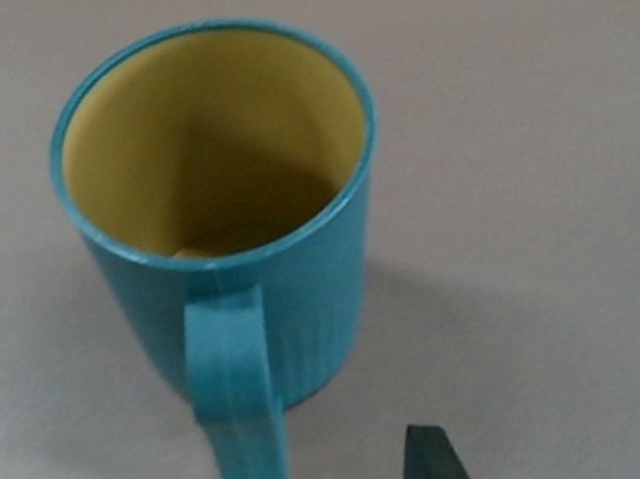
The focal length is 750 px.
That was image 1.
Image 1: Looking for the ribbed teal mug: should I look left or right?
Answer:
Left
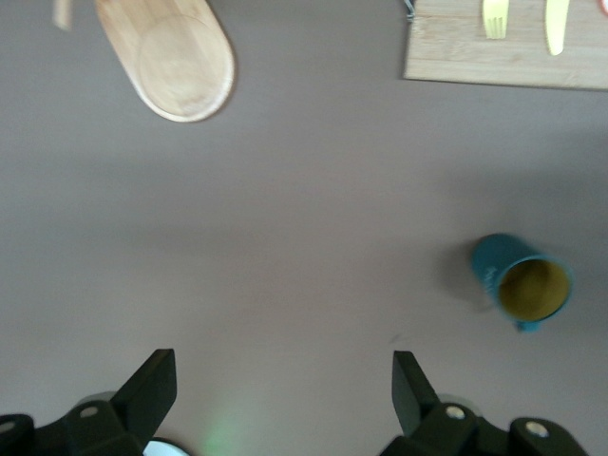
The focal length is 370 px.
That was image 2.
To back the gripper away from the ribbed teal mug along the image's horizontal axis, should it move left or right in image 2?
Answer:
Left
